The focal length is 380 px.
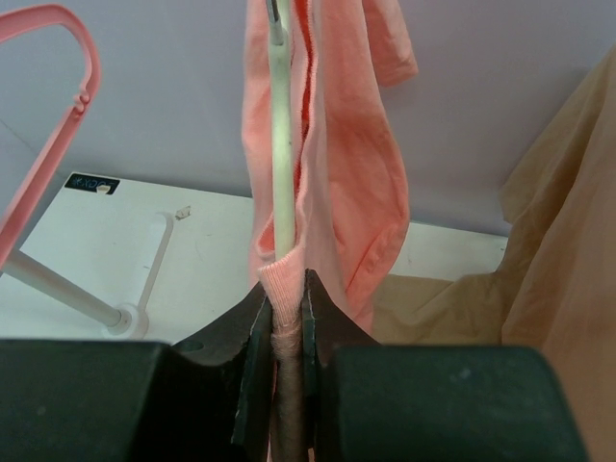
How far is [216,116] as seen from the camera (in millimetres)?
518

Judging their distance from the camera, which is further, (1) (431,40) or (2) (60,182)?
(2) (60,182)

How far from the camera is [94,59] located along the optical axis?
372 millimetres

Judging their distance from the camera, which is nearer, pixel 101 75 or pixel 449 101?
pixel 449 101

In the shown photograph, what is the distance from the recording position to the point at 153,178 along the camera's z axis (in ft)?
2.280

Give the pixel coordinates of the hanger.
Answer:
(280, 144)

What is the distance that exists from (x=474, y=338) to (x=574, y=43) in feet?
1.094

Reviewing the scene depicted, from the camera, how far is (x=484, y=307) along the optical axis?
48.6 cm

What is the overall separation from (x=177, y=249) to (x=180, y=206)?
8.6 cm

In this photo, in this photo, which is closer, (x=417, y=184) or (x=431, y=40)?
(x=431, y=40)

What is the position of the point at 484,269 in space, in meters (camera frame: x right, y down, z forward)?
(0.249, 0.046, 0.530)

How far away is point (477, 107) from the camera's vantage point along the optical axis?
40.3cm

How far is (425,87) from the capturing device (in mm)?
397

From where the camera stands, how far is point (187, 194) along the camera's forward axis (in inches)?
26.14

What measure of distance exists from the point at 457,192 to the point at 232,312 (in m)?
0.493

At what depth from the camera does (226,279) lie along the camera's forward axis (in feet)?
1.877

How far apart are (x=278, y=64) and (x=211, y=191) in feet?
1.903

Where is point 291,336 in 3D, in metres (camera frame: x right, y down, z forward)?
(-0.005, 0.028, 0.107)
